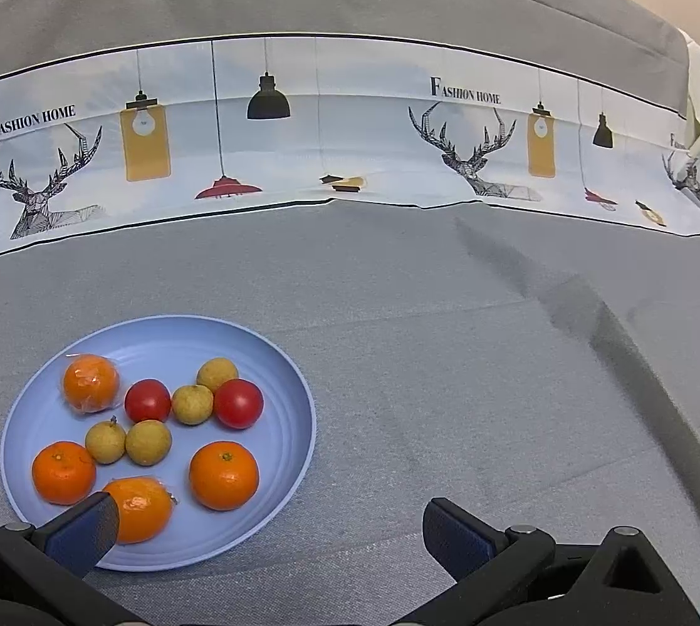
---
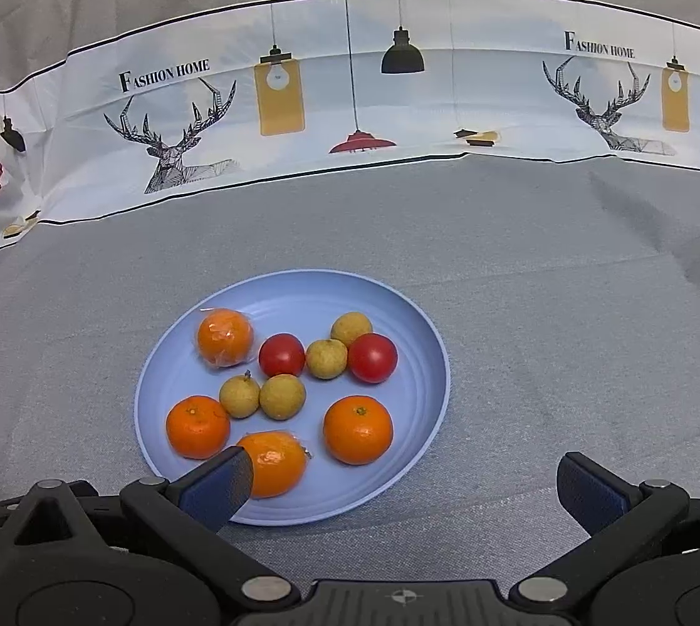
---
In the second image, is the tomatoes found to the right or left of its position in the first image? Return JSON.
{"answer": "right"}
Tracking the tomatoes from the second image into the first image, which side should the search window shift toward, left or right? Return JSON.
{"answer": "left"}
